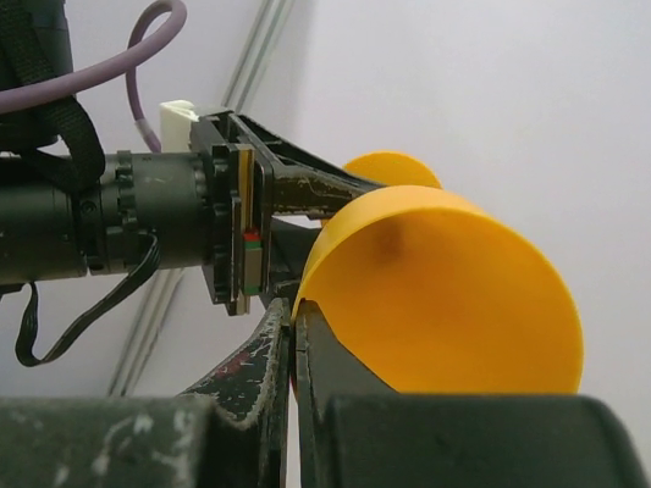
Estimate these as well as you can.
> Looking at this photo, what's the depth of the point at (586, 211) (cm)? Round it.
43
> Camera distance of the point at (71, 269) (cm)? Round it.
20
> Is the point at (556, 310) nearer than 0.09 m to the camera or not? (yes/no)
no
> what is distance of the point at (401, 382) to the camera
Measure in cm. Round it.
18
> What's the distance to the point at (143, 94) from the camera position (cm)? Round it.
66
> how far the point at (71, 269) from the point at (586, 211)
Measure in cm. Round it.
42
